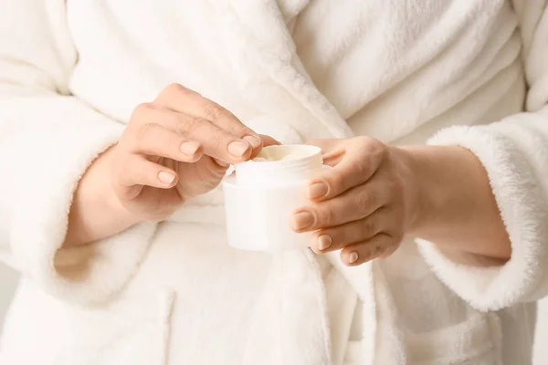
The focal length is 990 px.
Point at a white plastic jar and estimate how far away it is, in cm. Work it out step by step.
Location: (269, 197)
Edges: (243, 248), (298, 144)
Size in pixels = √((298 − 243)² + (248 − 144)²) = 118 px
Real size ≈ 8.0 cm
Depth = focal length × real size / size in pixels = 990 × 8.0 / 118 = 67.1 cm
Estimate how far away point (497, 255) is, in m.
0.829
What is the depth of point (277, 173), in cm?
66.1
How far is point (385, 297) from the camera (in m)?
0.806
